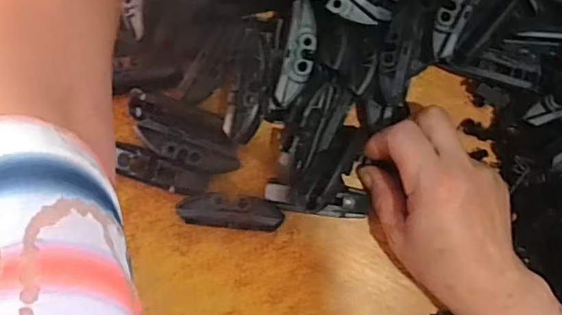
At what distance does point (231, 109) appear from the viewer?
35.7cm

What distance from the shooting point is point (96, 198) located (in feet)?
0.722

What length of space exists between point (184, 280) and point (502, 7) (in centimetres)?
28.6

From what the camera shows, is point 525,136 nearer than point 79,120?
No

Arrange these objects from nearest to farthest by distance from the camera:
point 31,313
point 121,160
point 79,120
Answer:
point 31,313
point 79,120
point 121,160

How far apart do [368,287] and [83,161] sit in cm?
23.6

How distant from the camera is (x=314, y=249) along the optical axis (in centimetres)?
39.1

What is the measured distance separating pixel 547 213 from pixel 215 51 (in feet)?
0.839

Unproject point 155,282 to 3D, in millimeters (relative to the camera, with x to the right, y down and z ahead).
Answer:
(-86, 86, 381)

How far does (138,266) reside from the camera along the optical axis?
0.382m

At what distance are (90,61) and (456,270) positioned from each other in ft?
0.764

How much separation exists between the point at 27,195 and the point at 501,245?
0.875ft

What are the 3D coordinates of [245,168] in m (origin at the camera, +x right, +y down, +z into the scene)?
(-0.025, 0.007, 0.389)

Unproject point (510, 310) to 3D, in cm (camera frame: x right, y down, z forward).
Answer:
(13.5, 9.0, 32.2)

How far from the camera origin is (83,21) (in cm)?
26.3

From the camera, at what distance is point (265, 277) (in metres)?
0.387

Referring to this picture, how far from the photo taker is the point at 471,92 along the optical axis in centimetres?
40.1

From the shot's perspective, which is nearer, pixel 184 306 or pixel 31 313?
pixel 31 313

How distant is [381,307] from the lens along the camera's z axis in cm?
39.3

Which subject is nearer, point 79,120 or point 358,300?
point 79,120

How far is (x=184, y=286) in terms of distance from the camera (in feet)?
1.257

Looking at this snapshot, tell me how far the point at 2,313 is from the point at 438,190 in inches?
9.24

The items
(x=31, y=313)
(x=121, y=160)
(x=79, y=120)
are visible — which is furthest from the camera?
(x=121, y=160)
